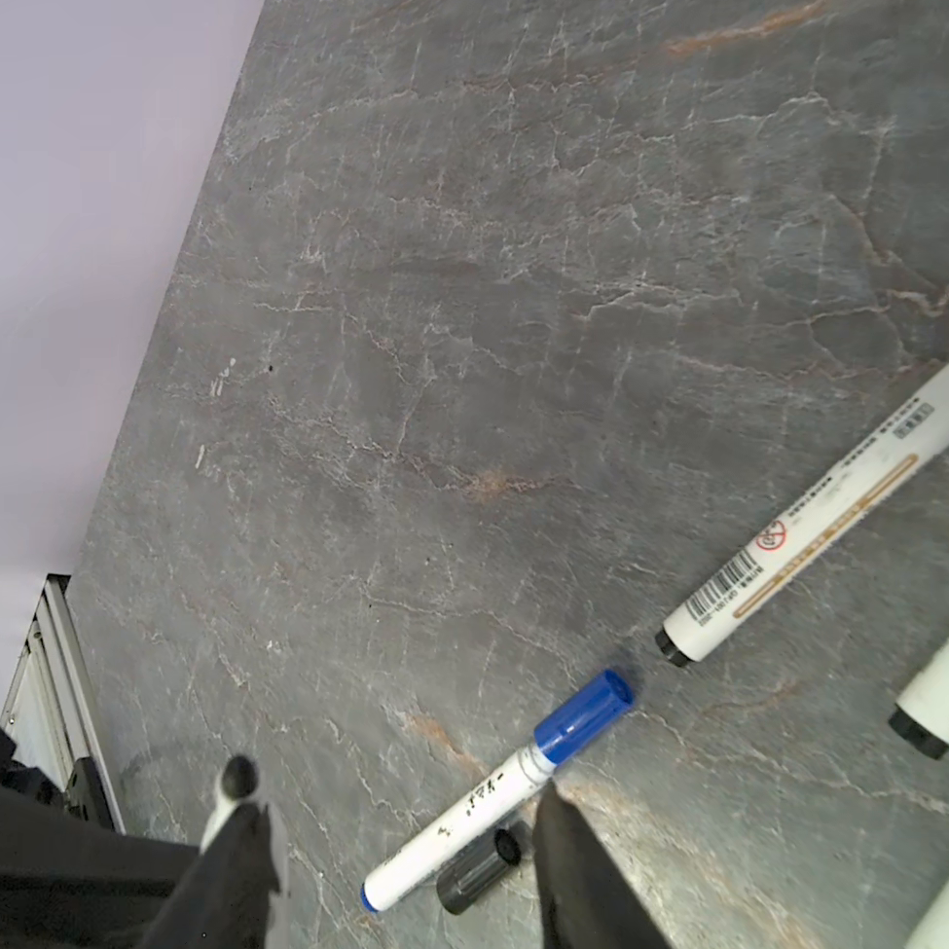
best vertical move in the frame to get closer to the loose black pen cap @ x=481, y=872: down
Increasing the gripper's distance from the loose black pen cap @ x=481, y=872 requires a lateral move to the left.
From the loose black pen cap @ x=481, y=872, the spot where the blue-capped pen @ x=500, y=789 is lies, in the camera's frame, 1cm to the right, 3cm up and 0cm back.
